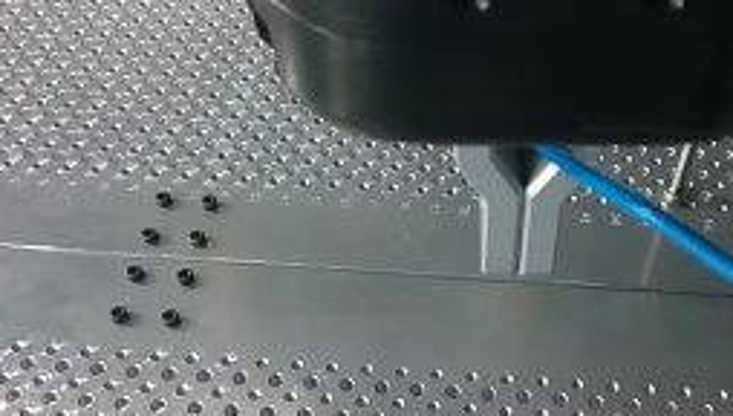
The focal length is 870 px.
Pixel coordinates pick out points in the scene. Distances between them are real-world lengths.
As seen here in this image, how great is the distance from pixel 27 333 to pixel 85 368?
0.045 meters

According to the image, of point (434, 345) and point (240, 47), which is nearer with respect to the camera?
point (434, 345)

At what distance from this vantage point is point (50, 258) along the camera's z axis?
566mm

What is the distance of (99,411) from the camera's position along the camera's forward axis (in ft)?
1.623

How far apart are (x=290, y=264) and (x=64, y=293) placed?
0.438ft

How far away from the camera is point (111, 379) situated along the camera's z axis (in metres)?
0.508

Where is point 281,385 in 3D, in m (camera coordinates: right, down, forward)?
(-0.047, 0.099, 0.498)

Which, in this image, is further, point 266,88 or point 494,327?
point 266,88

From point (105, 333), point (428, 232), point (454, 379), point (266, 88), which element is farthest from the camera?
point (266, 88)

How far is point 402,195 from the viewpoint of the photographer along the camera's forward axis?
585 millimetres

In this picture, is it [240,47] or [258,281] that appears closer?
[258,281]

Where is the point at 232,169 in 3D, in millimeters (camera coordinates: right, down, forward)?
(-91, -27, 610)

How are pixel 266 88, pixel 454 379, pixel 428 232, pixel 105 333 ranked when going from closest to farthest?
pixel 454 379 < pixel 105 333 < pixel 428 232 < pixel 266 88

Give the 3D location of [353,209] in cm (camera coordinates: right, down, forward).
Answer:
(-0.8, 0.1, 57.9)

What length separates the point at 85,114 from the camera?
651 millimetres

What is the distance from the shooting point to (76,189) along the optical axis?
23.80 inches

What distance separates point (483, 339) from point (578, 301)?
6.5cm

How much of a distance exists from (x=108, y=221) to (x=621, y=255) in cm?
32.9

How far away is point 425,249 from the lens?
554mm

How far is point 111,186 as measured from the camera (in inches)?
23.79

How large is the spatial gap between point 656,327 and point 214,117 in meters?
0.340

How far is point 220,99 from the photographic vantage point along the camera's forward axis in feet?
2.150

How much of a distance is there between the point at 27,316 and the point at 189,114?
0.602 feet
